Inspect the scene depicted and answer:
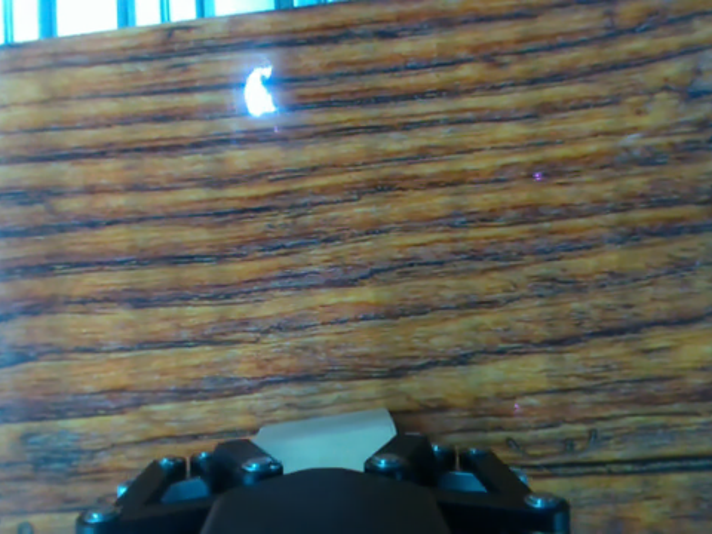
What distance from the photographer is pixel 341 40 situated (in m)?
0.337

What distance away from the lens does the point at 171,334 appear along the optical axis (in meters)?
0.324

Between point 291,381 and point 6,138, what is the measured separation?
0.610 ft

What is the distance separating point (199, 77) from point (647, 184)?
22.8 cm

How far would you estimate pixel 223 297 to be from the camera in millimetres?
326

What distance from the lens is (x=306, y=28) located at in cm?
33.7

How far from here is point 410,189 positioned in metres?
0.332

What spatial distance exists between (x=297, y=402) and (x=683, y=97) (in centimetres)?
24.3

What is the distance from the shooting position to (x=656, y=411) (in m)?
0.327

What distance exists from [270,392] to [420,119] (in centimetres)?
15.3

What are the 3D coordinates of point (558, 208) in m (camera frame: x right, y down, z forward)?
(0.099, -0.029, 0.333)

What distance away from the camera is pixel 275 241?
0.329 metres

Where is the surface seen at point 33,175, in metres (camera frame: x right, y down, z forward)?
(-0.160, -0.045, 0.328)

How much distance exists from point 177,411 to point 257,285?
0.235ft

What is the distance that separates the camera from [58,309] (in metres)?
0.324

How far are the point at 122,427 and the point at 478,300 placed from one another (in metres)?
0.183

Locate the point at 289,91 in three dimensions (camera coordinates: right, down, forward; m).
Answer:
(-0.033, -0.088, 0.334)

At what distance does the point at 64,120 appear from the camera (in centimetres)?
33.0
